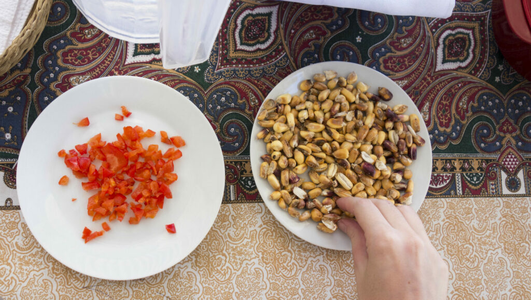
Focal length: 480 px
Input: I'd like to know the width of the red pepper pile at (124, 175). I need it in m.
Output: I'd say 0.111 m.
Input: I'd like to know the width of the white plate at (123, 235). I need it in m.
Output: I'd say 0.186 m.
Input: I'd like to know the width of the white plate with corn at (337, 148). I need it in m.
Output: I'd say 0.165 m.
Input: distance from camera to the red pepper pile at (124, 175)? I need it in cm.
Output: 43.5 cm, roughly.
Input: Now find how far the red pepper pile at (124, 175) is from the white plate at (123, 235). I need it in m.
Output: It comes to 0.055 m.
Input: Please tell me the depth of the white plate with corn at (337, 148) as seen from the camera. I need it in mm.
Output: 441 mm, roughly.
